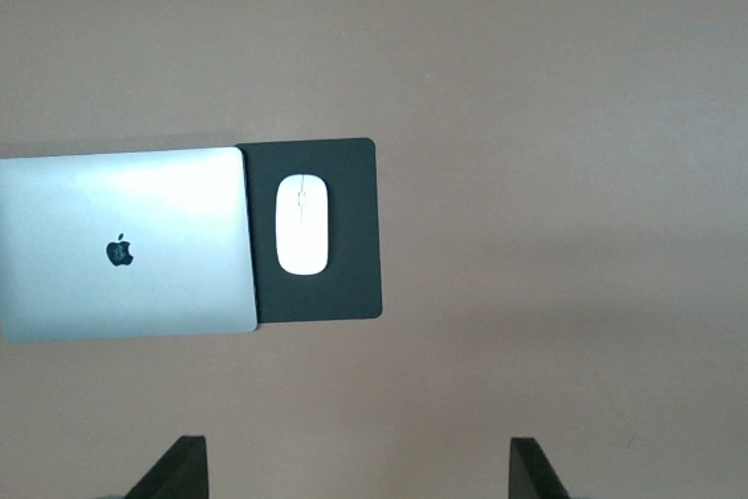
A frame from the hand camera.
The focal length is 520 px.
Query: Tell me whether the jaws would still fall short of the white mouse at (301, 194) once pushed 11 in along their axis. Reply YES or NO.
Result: YES.
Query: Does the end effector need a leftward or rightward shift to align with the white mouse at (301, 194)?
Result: Left.
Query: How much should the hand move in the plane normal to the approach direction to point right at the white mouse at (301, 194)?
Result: 3.5 in to the left, 4.3 in up.
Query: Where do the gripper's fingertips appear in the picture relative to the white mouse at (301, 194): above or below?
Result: Below.
